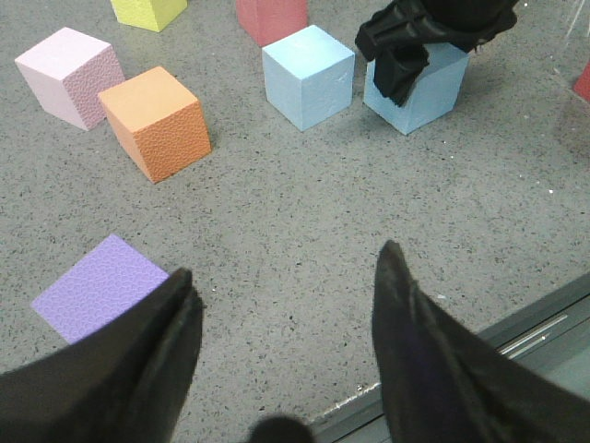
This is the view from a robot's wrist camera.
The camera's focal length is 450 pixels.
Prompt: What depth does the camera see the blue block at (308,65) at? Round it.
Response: It's about 0.39 meters away.

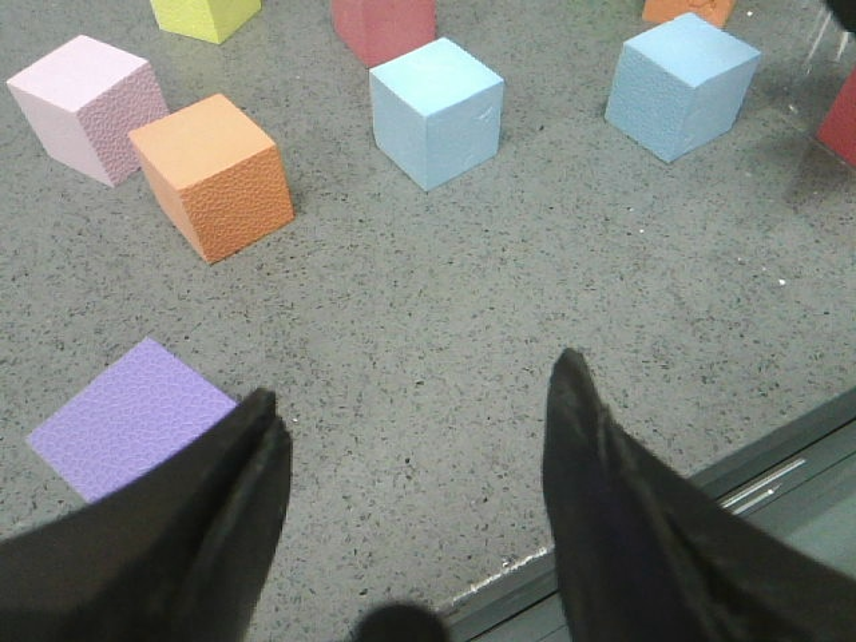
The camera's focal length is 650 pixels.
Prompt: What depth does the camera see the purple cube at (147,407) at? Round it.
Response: It's about 0.26 meters away.

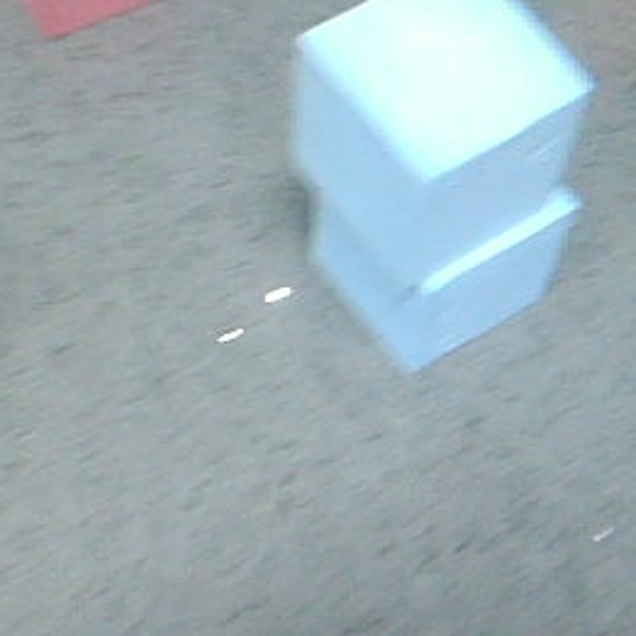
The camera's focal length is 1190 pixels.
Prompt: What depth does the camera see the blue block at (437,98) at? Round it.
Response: It's about 0.33 meters away.

